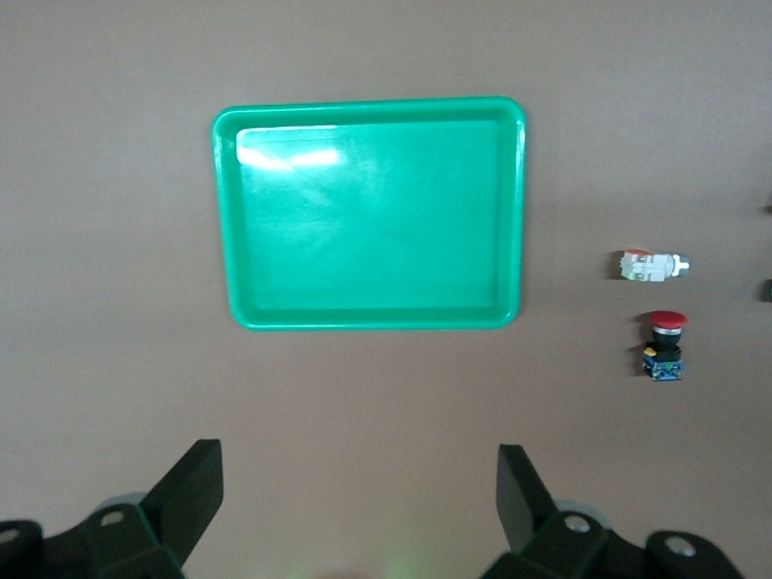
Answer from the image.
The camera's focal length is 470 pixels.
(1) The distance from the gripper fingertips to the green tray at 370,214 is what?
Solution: 40.6 cm
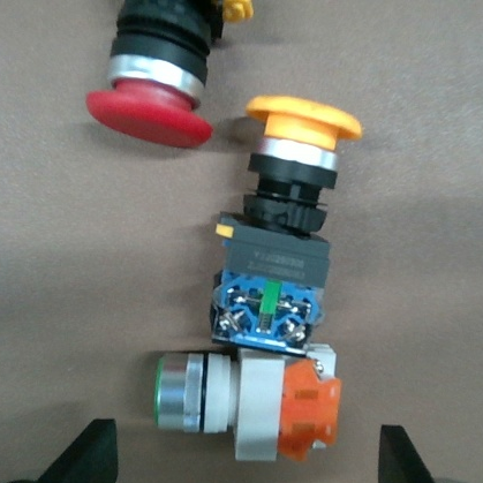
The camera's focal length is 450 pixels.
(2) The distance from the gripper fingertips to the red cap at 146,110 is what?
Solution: 12.0 cm
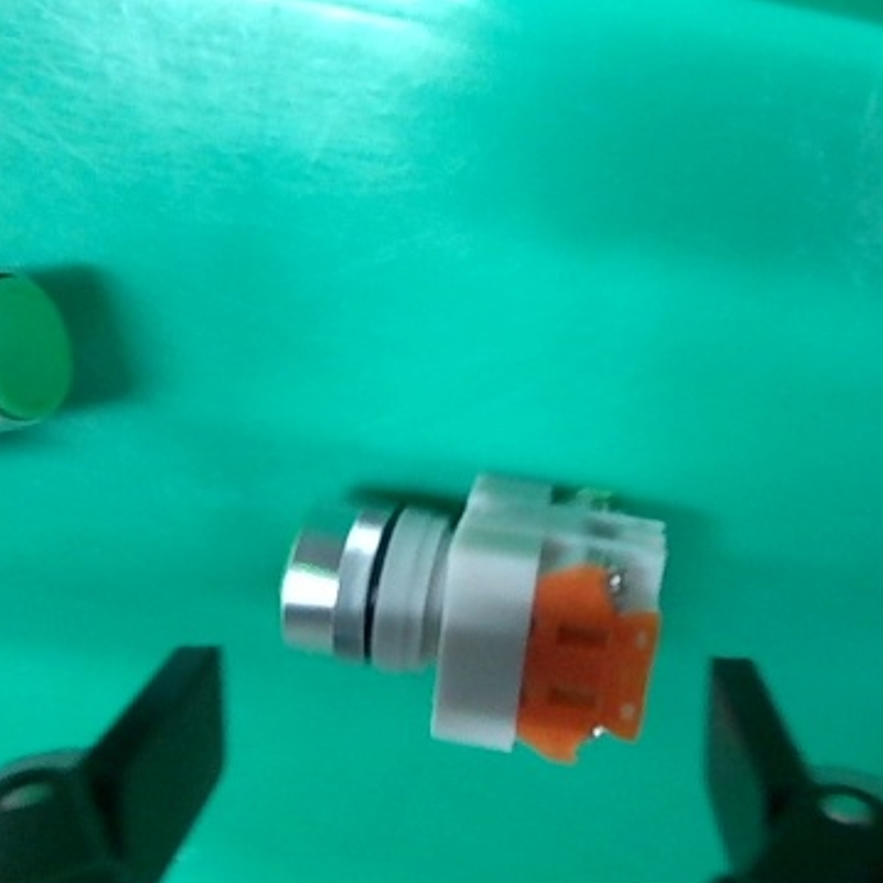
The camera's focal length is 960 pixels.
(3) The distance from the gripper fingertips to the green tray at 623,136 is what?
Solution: 10.3 cm
